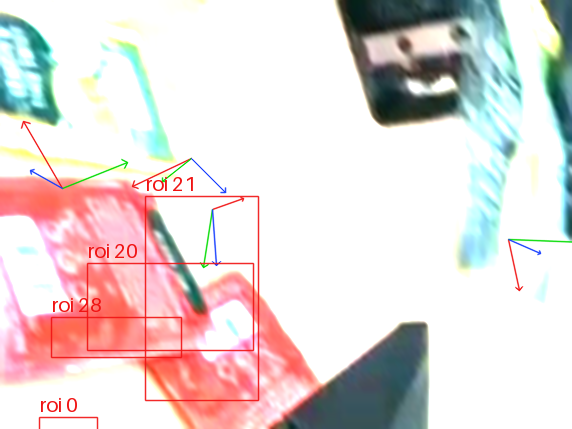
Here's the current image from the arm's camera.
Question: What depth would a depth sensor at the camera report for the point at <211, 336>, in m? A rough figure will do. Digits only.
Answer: 0.27

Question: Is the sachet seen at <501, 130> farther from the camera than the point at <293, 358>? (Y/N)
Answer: N

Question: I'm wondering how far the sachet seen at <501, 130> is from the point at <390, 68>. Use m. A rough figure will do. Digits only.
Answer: 0.13

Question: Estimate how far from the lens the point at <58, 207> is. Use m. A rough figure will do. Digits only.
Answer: 0.25

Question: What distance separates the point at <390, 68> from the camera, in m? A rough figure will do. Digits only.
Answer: 0.27

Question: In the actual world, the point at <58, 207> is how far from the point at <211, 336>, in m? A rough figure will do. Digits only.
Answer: 0.06

